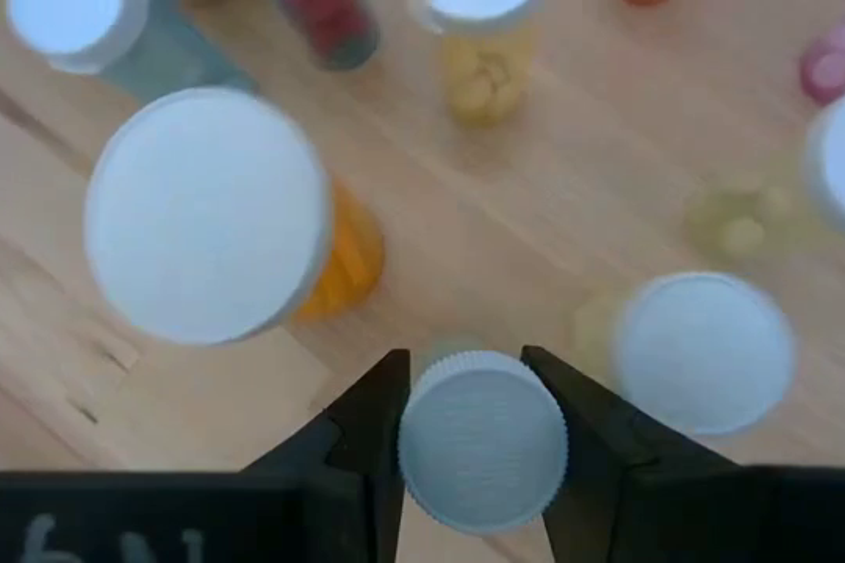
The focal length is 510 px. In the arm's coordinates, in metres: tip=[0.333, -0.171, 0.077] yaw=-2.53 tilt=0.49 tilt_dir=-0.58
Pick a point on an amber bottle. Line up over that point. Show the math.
Amber bottle: at (226, 219)
Where the gripper would land: (463, 369)
Error right in the picture ≈ -0.036 m
Error up in the picture ≈ 0.027 m
Picture right, in the arm's axes = (cos(yaw), sin(yaw)) = (cos(-2.53), sin(-2.53)) = (-0.819, -0.574)
Picture up, in the arm's axes = (-sin(yaw), cos(yaw)) = (0.574, -0.819)
Move = error right × picture right + error up × picture up = -0.036 × (-0.819, -0.574) + 0.027 × (0.574, -0.819) = (0.045, -0.001) m
Target = tip + move = (0.333, -0.171) + (0.045, -0.001) = (0.378, -0.172) m
Length of the move = √(0.045² + (-0.001)²) = 0.045 m
Already lined up (within 0.02 m)? 0.045 ≥ 0.02, so no
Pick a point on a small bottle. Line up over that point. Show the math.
Small bottle: at (481, 438)
Where the gripper would land: (463, 369)
Error right in the picture ≈ 0.006 m
Error up in the picture ≈ -0.008 m
Picture right, in the arm's axes = (cos(yaw), sin(yaw)) = (cos(-2.53), sin(-2.53)) = (-0.819, -0.574)
Picture up, in the arm's axes = (-sin(yaw), cos(yaw)) = (0.574, -0.819)
Move = error right × picture right + error up × picture up = 0.006 × (-0.819, -0.574) + (-0.008) × (0.574, -0.819) = (-0.010, 0.003) m
Target = tip + move = (0.333, -0.171) + (-0.010, 0.003) = (0.323, -0.168) m
Length of the move = √((-0.010)² + 0.003²) = 0.010 m
Already lined up (within 0.02 m)? 0.010 < 0.02, so yes
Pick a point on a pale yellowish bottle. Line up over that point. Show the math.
Pale yellowish bottle: at (704, 352)
Where the gripper would land: (463, 369)
Error right in the picture ≈ 0.040 m
Error up in the picture ≈ 0.005 m
Picture right, in the arm's axes = (cos(yaw), sin(yaw)) = (cos(-2.53), sin(-2.53)) = (-0.819, -0.574)
Picture up, in the arm's axes = (-sin(yaw), cos(yaw)) = (0.574, -0.819)
Move = error right × picture right + error up × picture up = 0.040 × (-0.819, -0.574) + 0.005 × (0.574, -0.819) = (-0.030, -0.027) m
Target = tip + move = (0.333, -0.171) + (-0.030, -0.027) = (0.303, -0.198) m
Length of the move = √((-0.030)² + (-0.027)²) = 0.040 m
Already lined up (within 0.02 m)? 0.040 ≥ 0.02, so no
